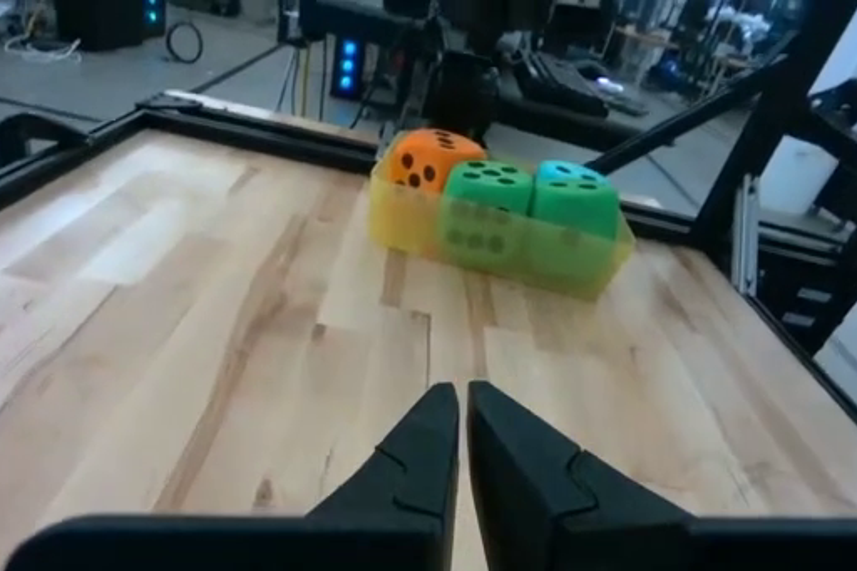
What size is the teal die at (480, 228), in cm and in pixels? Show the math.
Physical span ≈ 10.8 cm
Edges: (471, 267), (496, 161)
Span in pixels = sqrt((496 - 471)^2 + (267 - 161)^2) = 109 px
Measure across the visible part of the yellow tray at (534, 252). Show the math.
Physical span ≈ 24.1 cm
Edges: (371, 197), (624, 261)
Span in pixels = sqrt((624 - 371)^2 + (261 - 197)^2) = 261 px
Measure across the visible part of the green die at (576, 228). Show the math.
Physical span ≈ 7.5 cm
Edges: (536, 222), (616, 234)
Span in pixels = sqrt((616 - 536)^2 + (234 - 222)^2) = 81 px
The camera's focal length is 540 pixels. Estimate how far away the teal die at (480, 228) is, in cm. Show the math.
Depth = focal length * physical span / span in pixels = 540 * 10.8 / 109 = 53.5 cm
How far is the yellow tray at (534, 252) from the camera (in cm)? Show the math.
Depth = focal length * physical span / span in pixels = 540 * 24.1 / 261 = 49.9 cm
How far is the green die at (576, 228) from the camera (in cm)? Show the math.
Depth = focal length * physical span / span in pixels = 540 * 7.5 / 81 = 50.0 cm
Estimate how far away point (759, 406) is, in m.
0.44
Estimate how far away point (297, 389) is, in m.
0.34
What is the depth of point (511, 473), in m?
0.07
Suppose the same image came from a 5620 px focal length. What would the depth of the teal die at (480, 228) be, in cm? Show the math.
Depth = focal length * physical span / span in pixels = 5620 * 10.8 / 109 = 556.8 cm
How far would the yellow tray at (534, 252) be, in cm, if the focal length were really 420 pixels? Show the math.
Depth = focal length * physical span / span in pixels = 420 * 24.1 / 261 = 38.8 cm
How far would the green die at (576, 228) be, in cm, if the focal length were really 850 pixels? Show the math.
Depth = focal length * physical span / span in pixels = 850 * 7.5 / 81 = 78.7 cm
